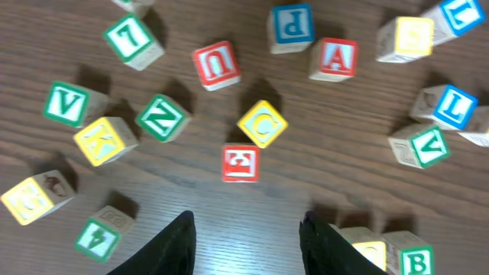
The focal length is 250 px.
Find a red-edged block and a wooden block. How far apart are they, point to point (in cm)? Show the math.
Red-edged block: pixel (215, 58), depth ≈ 19.7 cm
Wooden block: pixel (105, 140), depth ≈ 19.7 cm
Difference across the image ≈ 10.9 cm
Depth difference = 19.7 - 19.7 = 0.0 cm
Distance = √(difference across the image² + depth difference²) = √(10.9² + 0.0²) = 10.9 cm
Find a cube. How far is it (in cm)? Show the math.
Location: (41, 194)
Edge pixels: (27, 179), (48, 213)
Apparent size = √((48 - 27)² + (213 - 179)²) = 40 px
True size ≈ 3.2 cm
Distance = focal length × true size / apparent size = 250 × 3.2 / 40 = 20.0 cm
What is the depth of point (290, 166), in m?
0.236
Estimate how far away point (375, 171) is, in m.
0.241
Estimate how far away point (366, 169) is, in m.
0.240
